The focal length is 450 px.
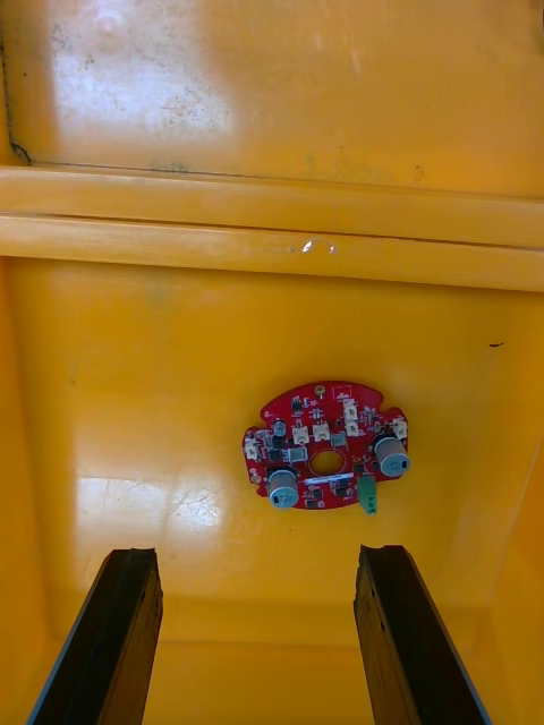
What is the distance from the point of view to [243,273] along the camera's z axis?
22.9 cm

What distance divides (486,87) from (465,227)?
3.66 inches

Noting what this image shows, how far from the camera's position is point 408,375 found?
0.812ft

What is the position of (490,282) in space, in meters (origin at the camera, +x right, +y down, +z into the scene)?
(0.086, -0.026, 0.166)

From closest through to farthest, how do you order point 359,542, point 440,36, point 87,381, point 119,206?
point 119,206, point 440,36, point 87,381, point 359,542

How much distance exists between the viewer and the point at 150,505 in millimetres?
275

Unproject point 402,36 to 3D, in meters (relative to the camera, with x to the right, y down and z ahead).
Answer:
(0.063, -0.140, 0.196)

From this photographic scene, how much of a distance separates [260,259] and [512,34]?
159 mm

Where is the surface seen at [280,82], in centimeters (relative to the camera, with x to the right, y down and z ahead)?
(0.9, -12.3, 20.2)

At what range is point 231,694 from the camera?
0.292 meters

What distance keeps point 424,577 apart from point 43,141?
0.340m

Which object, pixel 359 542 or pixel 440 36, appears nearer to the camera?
pixel 440 36

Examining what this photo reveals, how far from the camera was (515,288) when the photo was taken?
0.167 meters

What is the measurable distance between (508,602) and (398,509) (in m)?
0.099

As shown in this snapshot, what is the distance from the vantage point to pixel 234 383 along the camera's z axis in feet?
0.815

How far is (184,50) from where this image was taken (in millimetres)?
198

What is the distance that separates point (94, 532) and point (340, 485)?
0.520ft

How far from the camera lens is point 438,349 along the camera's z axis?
0.797ft

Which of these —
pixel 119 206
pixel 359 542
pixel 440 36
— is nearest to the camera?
pixel 119 206

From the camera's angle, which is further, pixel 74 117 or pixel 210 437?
pixel 210 437

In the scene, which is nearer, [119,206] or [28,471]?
[119,206]

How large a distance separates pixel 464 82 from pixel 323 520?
24.8 cm

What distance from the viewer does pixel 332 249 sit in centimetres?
16.2
